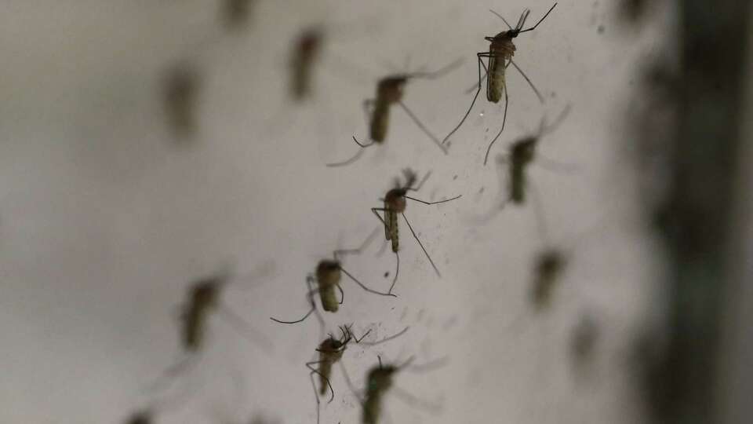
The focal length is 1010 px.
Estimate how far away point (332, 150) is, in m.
0.063
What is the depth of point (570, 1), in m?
0.070
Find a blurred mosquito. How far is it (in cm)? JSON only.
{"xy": [385, 104], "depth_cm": 6.3}
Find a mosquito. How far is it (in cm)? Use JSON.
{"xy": [500, 69], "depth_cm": 6.5}
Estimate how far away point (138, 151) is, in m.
0.057
